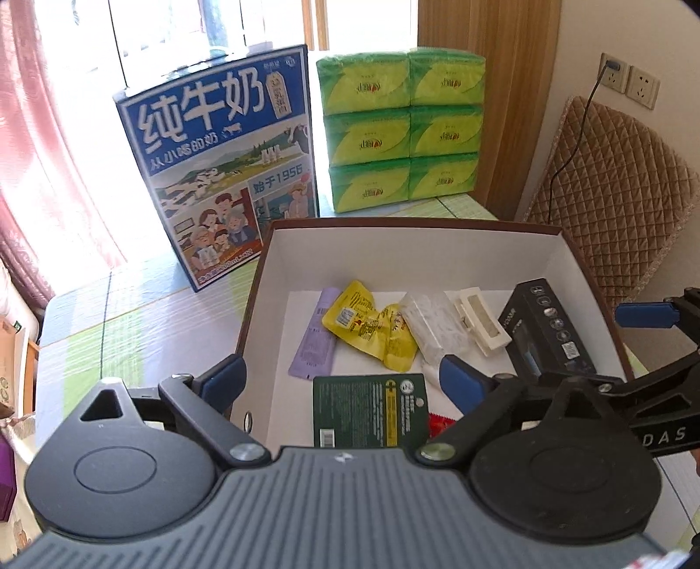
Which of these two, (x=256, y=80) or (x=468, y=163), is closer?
(x=256, y=80)

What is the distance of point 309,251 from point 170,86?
0.779 ft

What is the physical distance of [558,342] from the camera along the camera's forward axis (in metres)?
0.26

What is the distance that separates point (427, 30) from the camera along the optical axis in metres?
0.43

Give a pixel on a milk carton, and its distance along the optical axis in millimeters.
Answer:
(219, 166), 340 millimeters

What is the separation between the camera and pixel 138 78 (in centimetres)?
96.3

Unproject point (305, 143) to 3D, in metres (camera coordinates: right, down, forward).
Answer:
(-0.051, -0.180, 0.401)

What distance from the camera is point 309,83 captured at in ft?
1.14

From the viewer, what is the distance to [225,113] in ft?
1.00

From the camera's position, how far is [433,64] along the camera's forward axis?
1.246 ft

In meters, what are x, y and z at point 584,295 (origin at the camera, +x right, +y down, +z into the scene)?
(0.254, 0.016, 0.278)

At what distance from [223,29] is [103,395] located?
167.3 cm

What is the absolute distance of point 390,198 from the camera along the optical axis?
52.5 cm

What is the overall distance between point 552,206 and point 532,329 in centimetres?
65.9

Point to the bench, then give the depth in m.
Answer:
(131, 307), 0.408 m

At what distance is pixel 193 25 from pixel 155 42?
232 millimetres

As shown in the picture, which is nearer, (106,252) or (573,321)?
(573,321)

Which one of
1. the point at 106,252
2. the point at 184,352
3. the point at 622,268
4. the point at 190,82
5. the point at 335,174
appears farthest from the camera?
the point at 106,252

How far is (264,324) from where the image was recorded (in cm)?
30.9
